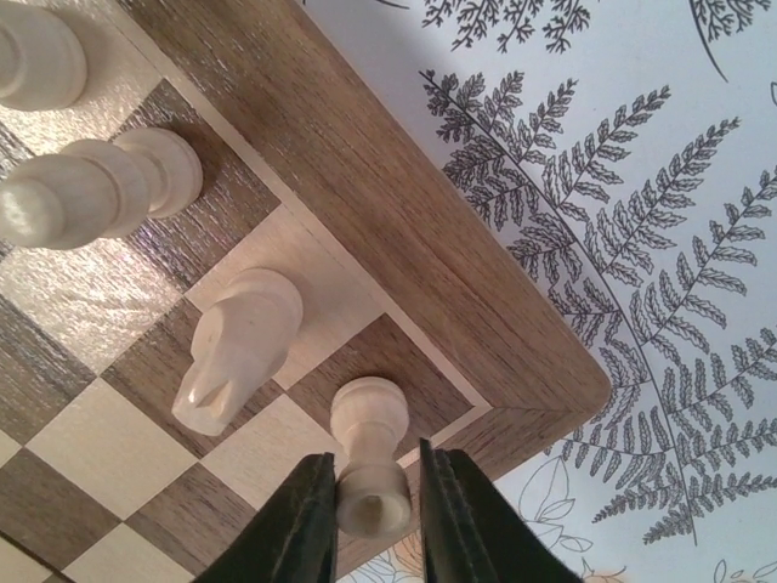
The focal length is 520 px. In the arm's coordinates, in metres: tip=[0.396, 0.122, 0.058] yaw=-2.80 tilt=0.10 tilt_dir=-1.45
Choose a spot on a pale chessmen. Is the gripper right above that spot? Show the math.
Pale chessmen: at (81, 193)
Where the gripper would land: (389, 481)
Offset right in the image ≈ -0.038 m
Offset up in the image ≈ 0.055 m
Image right, in the arm's axes = (cos(yaw), sin(yaw)) = (cos(-2.80), sin(-2.80)) = (-0.942, -0.335)
Image up, in the arm's axes = (-sin(yaw), cos(yaw)) = (0.335, -0.942)
Move = offset right × image right + offset up × image up = -0.038 × (-0.942, -0.335) + 0.055 × (0.335, -0.942) = (0.054, -0.039) m
New position = tip + move = (0.396, 0.122) + (0.054, -0.039) = (0.450, 0.083) m
Distance to move = √(0.054² + (-0.039)²) = 0.067 m
Lined up (within 0.02 m)? 0.067 ≥ 0.02, so no
